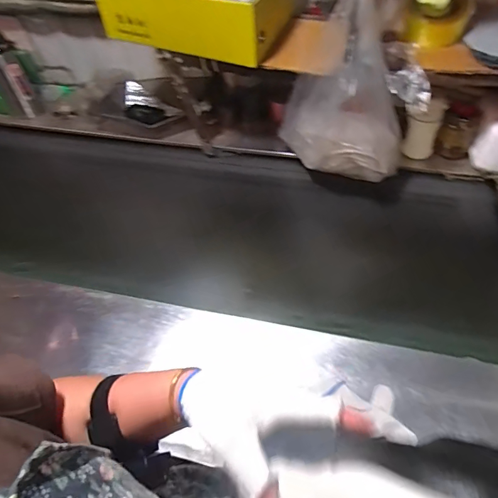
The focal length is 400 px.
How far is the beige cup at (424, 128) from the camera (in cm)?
95.3
